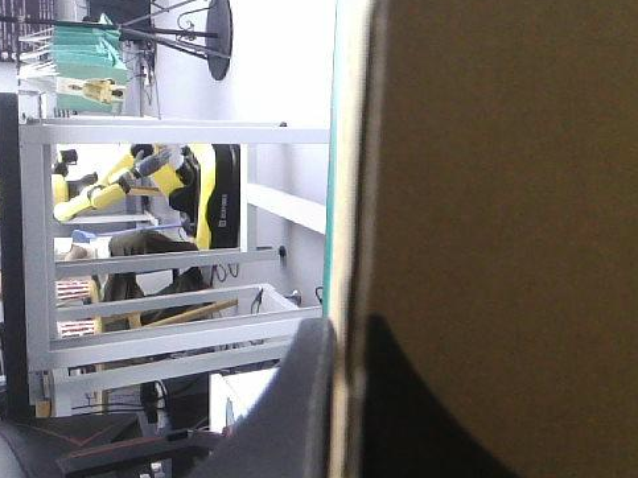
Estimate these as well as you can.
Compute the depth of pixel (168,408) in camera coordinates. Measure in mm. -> about 2069 millimetres
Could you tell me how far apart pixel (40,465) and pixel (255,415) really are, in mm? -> about 1720 millimetres
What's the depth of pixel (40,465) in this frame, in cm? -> about 160.1 centimetres
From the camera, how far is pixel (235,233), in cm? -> about 319.0 centimetres
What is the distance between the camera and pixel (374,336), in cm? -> about 10.7 centimetres
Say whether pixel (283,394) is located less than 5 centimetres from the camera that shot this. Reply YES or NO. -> NO
